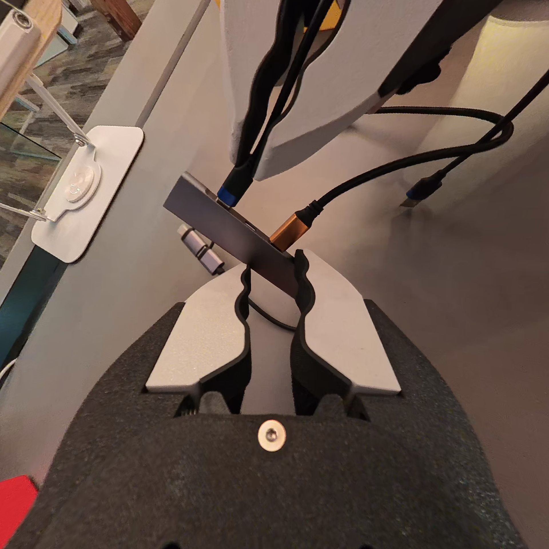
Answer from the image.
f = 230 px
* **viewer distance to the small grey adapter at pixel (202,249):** 0.21 metres
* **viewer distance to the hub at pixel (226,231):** 0.12 metres
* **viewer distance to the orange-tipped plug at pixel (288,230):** 0.12 metres
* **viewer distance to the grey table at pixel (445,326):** 0.15 metres
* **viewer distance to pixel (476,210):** 0.16 metres
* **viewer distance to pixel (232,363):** 0.07 metres
